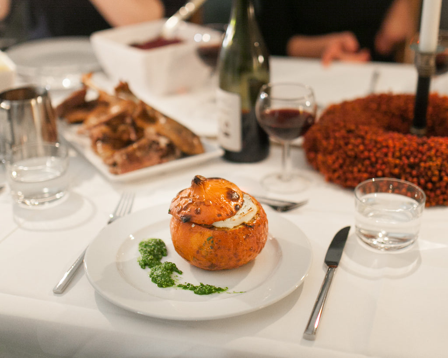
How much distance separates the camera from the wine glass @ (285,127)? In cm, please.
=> 98.8 centimeters
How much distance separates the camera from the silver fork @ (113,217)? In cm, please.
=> 93.3 centimeters
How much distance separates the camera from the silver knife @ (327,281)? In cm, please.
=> 79.6 centimeters
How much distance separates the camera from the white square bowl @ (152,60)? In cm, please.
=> 132.0 centimeters
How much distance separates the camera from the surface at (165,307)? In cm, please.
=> 74.6 centimeters
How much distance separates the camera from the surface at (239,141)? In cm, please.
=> 108.4 centimeters
